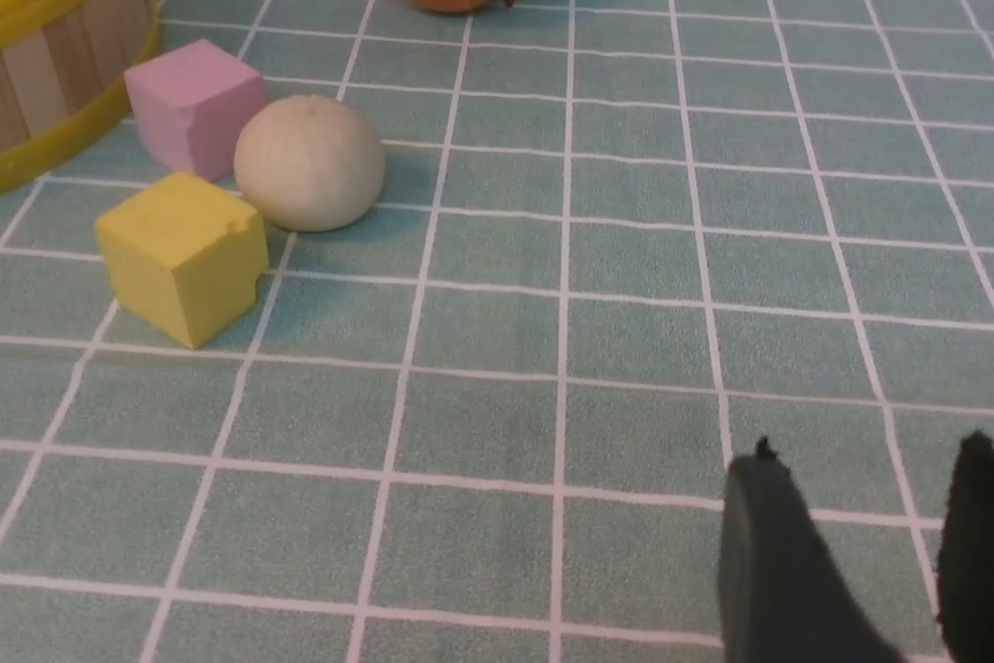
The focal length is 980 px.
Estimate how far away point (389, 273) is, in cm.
33.7
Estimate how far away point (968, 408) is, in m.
0.30
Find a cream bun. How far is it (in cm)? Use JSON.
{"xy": [309, 163], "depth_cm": 32.9}
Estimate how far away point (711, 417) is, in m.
0.29
